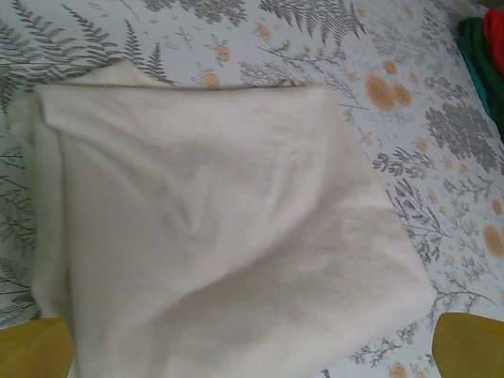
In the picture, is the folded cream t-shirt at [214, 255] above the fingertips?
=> Yes.
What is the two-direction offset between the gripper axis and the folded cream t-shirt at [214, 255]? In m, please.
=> The gripper should go 0.021 m to the left and 0.060 m down.
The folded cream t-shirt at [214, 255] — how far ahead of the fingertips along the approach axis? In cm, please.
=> Still 12.1 cm.
